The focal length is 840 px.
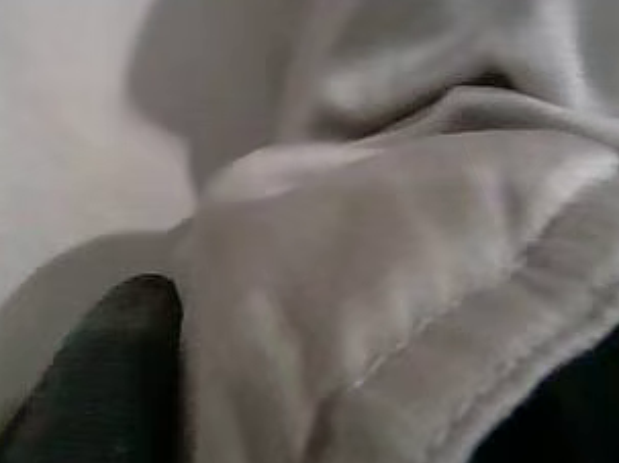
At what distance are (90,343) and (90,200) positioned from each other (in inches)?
1.22

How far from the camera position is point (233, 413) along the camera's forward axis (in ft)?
0.224

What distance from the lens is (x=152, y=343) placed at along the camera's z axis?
0.080 m

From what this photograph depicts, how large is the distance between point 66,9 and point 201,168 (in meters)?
0.029

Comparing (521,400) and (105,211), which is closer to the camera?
(521,400)

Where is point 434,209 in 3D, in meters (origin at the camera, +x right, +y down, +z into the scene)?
(0.011, -0.002, 0.073)

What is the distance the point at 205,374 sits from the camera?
74 mm

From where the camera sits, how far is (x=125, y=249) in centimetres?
10.6

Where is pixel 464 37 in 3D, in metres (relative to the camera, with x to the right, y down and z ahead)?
(0.017, -0.021, 0.090)

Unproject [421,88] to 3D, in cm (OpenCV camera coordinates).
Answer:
(1.3, -1.6, 9.5)

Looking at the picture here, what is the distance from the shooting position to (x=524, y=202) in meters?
0.072

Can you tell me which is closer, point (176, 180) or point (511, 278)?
point (511, 278)

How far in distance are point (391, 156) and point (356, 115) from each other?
1.7cm

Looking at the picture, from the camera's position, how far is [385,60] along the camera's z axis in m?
0.097

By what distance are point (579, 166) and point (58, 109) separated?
0.202 ft

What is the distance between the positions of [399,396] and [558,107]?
0.130ft

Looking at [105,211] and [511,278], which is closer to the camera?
[511,278]

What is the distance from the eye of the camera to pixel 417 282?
6.8 cm

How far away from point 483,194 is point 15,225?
0.208 feet

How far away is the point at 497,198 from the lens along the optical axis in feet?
0.239

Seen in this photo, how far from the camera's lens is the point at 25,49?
0.340 feet
